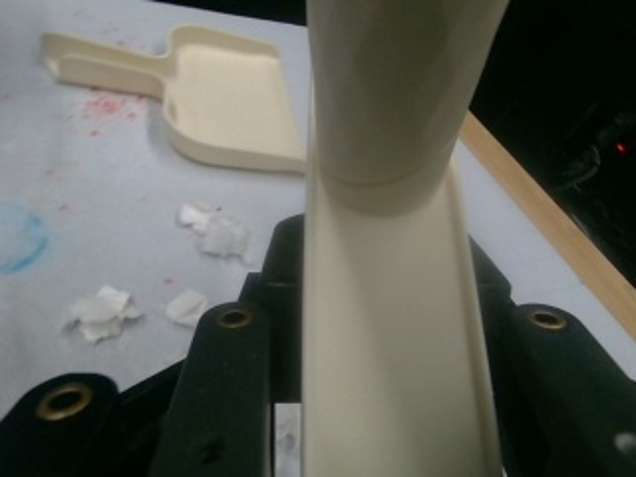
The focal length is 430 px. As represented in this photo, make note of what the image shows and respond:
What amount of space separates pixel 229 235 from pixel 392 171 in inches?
7.54

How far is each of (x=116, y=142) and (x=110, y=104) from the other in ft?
0.141

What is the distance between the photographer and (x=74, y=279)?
21.3 cm

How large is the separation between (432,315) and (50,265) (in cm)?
20.5

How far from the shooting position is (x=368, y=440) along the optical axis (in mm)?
64

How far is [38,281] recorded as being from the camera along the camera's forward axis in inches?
8.14

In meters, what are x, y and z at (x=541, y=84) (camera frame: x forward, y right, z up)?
(1.373, 0.727, 0.500)

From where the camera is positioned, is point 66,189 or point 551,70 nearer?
point 66,189

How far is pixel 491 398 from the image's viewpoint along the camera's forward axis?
0.066m

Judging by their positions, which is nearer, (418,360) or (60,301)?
(418,360)

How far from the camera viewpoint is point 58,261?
0.216 meters

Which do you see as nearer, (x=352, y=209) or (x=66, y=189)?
(x=352, y=209)

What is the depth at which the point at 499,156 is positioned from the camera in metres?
0.486

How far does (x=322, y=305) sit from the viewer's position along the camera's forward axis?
0.252ft

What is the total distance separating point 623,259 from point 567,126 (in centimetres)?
57.1

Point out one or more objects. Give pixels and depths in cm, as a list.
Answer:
- brush (388, 297): 7.7 cm

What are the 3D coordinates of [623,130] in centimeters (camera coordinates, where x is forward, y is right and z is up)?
(159.5, 116.2, 41.2)

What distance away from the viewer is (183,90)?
34.8 cm
